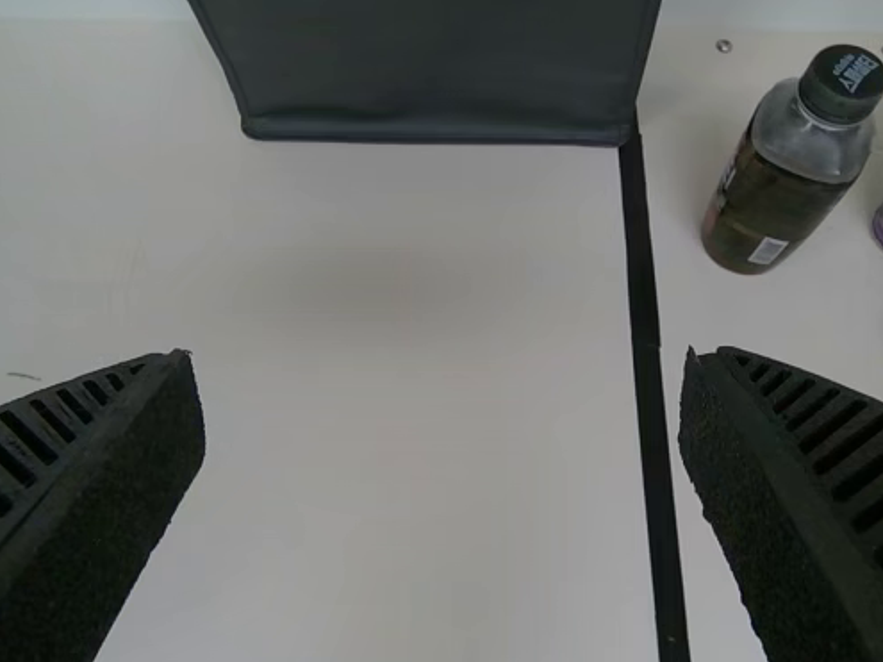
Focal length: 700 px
Question: Tell me: right or left, which way does the bottle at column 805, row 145 have to move to be centred across the width of the photo?
Answer: Left.

Question: Given a 28 mm finger opening, is the bottle too wide? (yes/no)
Answer: Yes.

